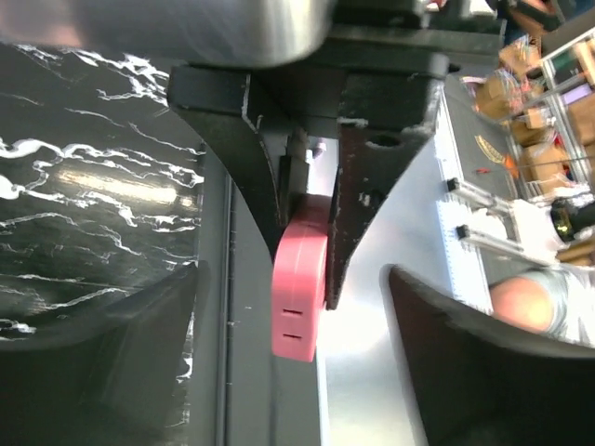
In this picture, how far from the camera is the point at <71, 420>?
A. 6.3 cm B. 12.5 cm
A. 6.3 cm
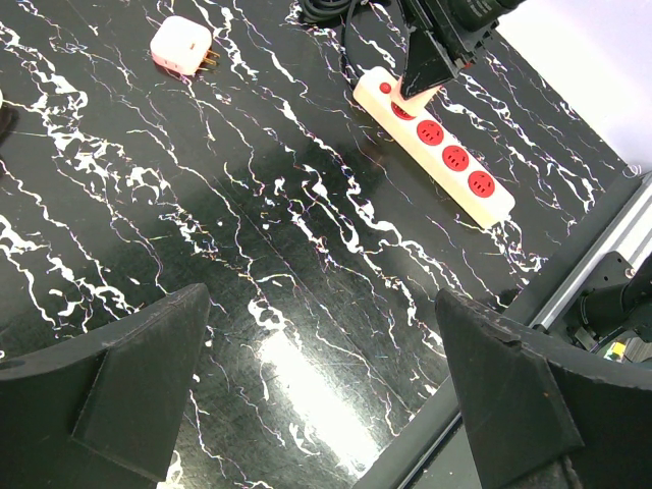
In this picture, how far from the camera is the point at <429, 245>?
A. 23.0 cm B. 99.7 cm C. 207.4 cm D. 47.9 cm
D. 47.9 cm
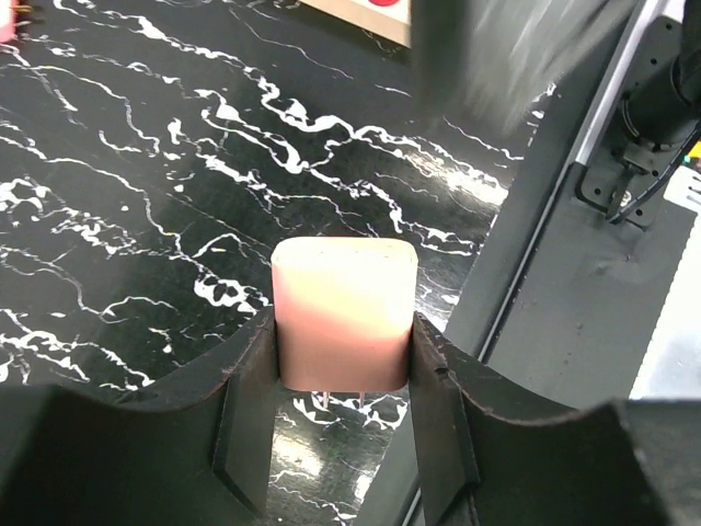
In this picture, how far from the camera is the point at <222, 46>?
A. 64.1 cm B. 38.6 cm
B. 38.6 cm
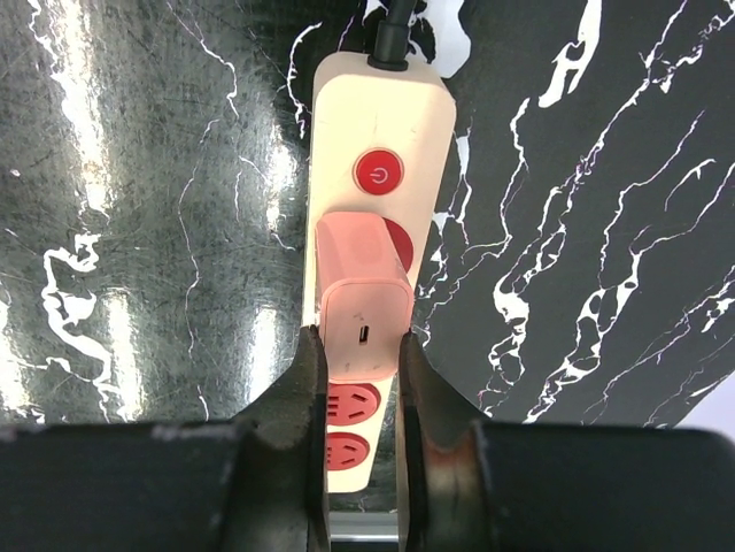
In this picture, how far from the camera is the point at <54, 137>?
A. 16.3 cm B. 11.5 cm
A. 16.3 cm
